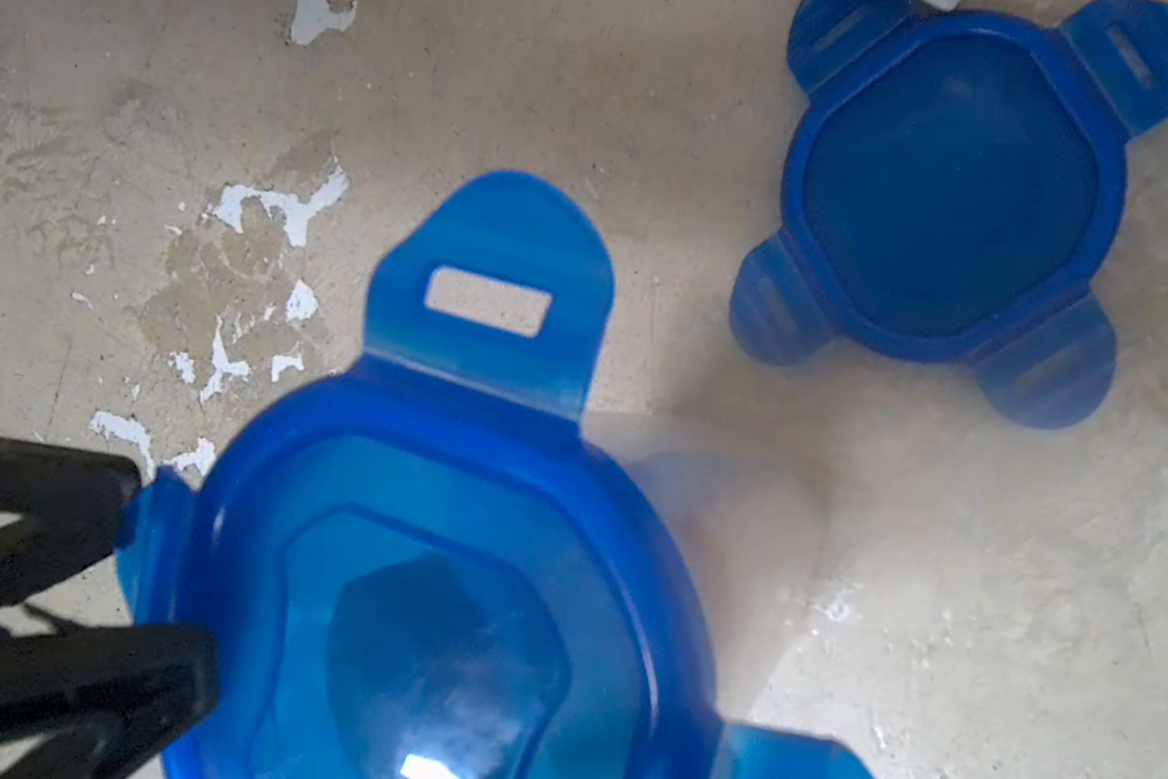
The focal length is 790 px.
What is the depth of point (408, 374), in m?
0.106
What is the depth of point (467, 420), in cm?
10.0
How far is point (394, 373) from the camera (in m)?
0.107
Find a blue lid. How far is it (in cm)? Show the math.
Location: (933, 252)
Endpoints: (793, 141), (1119, 219)
Span in pixels = √((1119 − 793)² + (219 − 141)²) = 335 px
Actual span ≈ 8.5 cm
Depth = focal length × actual span ÷ span in pixels = 790 × 8.5 ÷ 335 = 20.0 cm
